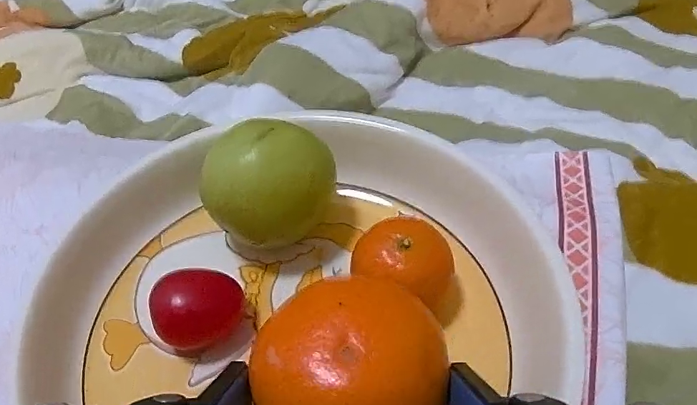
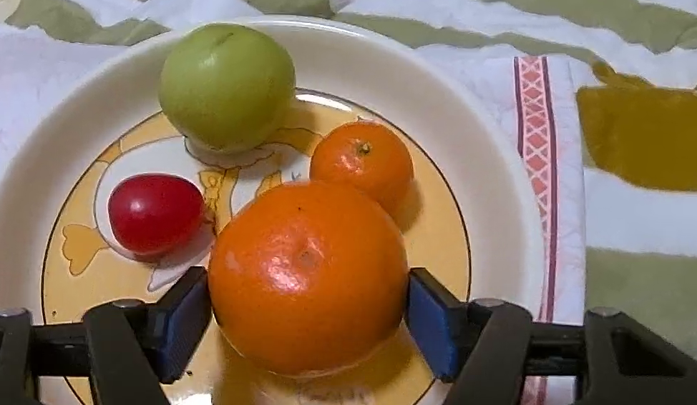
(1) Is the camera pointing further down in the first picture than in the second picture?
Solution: No.
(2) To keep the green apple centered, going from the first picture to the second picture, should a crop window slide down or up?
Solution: Up.
